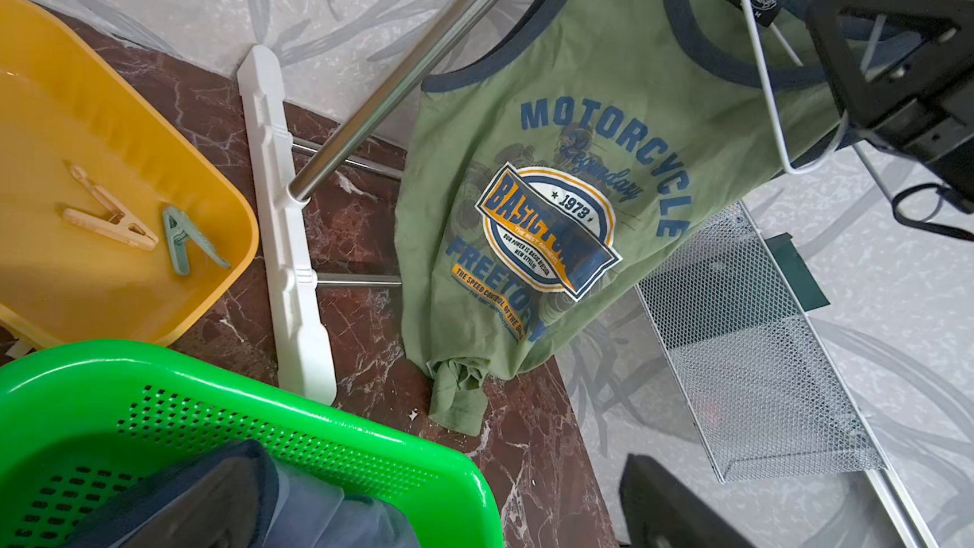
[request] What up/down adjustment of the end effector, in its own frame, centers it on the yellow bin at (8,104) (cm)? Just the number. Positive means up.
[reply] +5.5
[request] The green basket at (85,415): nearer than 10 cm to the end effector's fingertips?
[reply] Nope
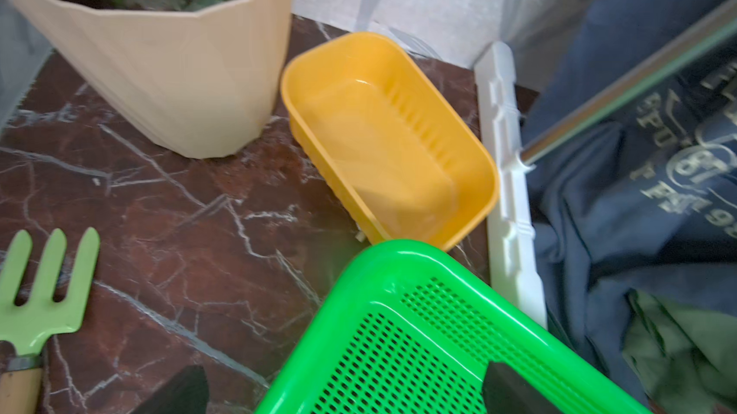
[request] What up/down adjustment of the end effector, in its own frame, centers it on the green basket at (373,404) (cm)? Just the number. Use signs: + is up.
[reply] -18.7
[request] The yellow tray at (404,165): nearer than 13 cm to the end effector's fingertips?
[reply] Nope
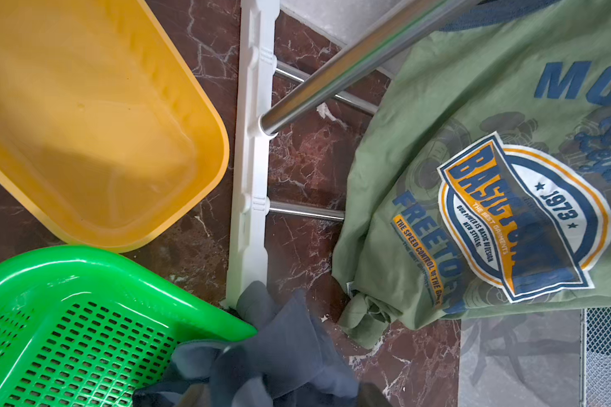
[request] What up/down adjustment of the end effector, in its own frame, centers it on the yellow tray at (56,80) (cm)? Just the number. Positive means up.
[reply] +9.5
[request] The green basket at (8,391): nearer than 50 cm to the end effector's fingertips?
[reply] Yep
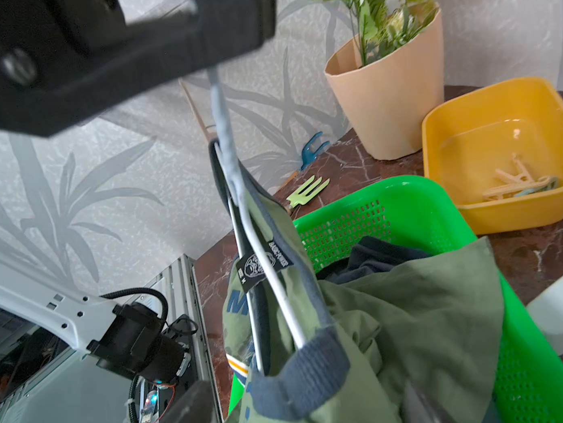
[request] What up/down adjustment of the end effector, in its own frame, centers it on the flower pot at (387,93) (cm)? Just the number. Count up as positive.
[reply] +8.3
